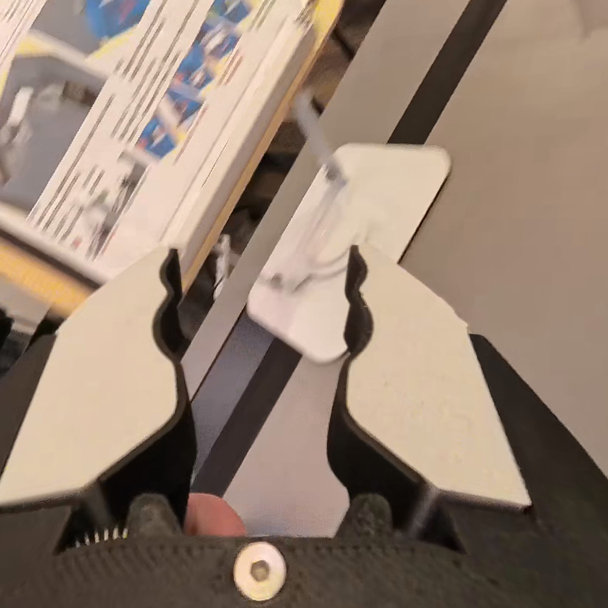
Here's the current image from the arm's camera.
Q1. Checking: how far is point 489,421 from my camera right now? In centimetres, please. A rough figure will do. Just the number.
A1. 8

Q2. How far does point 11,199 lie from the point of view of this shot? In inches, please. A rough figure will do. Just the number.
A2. 11

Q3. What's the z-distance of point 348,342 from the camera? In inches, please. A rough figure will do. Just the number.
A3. 4

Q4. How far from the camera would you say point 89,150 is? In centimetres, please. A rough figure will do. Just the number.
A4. 29

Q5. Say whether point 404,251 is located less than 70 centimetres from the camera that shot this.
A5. Yes.

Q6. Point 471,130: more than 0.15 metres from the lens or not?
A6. Yes.

